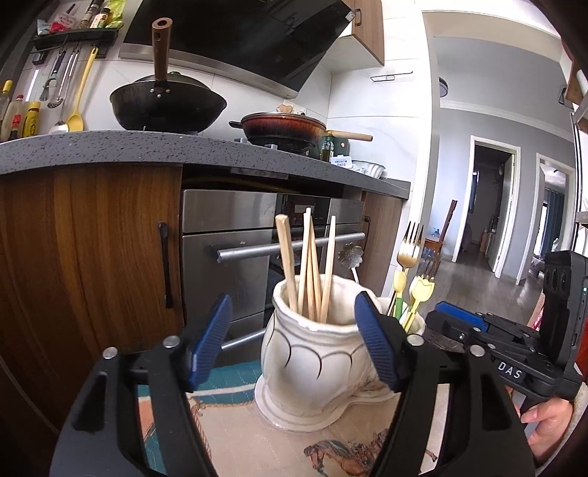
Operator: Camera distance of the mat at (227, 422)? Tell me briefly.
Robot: The mat at (227, 422) has a depth from the camera of 16.8 centimeters.
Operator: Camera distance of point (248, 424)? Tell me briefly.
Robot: Point (248, 424) has a depth from the camera of 17.1 centimeters.
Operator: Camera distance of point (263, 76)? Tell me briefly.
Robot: Point (263, 76) has a depth from the camera of 84.0 centimeters.
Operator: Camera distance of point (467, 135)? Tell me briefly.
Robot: Point (467, 135) has a depth from the camera of 242.2 centimeters.
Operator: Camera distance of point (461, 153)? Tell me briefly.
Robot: Point (461, 153) has a depth from the camera of 256.1 centimeters.
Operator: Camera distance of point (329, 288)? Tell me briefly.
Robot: Point (329, 288) has a depth from the camera of 19.0 centimeters.
